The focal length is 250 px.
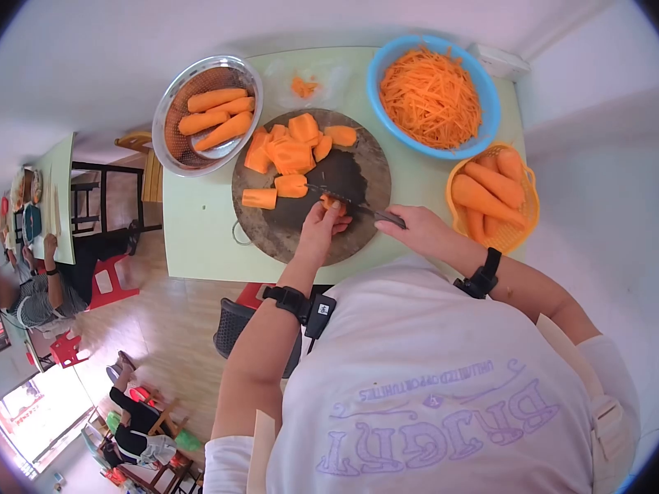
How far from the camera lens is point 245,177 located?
51.7 cm

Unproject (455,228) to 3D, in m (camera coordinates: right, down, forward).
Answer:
(0.251, -0.036, 0.457)

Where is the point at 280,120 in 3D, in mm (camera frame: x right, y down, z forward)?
(-106, -274, 491)

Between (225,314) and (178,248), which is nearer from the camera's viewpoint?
(178,248)

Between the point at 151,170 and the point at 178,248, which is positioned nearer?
the point at 178,248

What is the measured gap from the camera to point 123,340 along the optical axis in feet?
4.705

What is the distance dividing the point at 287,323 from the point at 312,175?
0.307 meters

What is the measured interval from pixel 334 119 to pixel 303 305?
37.8cm

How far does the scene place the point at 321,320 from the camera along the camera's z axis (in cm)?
37.0

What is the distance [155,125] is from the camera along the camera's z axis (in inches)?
17.86

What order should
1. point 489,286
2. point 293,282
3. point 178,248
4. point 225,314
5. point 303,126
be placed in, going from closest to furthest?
point 489,286
point 293,282
point 303,126
point 178,248
point 225,314

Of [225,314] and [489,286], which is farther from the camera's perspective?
[225,314]

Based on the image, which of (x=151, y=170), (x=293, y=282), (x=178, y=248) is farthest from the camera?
(x=151, y=170)

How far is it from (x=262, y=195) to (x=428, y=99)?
0.395 metres

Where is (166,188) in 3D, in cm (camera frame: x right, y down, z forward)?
(-44.9, -15.6, 57.4)

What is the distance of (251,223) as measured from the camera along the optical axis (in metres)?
0.536

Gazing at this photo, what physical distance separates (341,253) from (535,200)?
474mm

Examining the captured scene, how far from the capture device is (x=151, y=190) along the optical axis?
1.044 m

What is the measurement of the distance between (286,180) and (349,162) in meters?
0.136

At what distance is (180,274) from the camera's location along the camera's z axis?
0.659 metres

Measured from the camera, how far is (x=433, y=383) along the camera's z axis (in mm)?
169

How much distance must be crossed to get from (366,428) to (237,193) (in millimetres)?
509

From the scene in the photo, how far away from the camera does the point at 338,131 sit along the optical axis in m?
0.488
